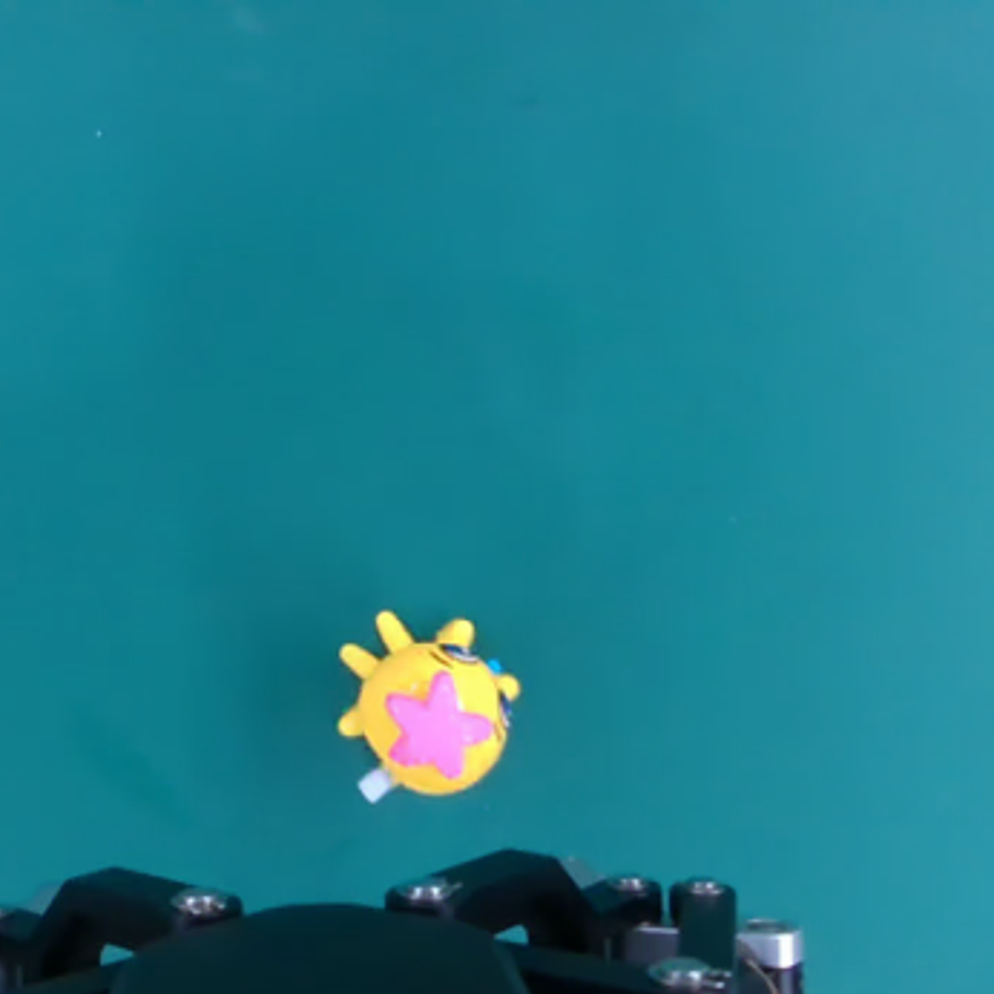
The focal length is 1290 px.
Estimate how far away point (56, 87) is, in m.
0.444
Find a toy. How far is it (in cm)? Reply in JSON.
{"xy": [426, 713], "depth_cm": 40.7}
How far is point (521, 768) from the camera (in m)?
0.453
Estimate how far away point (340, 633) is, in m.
0.451
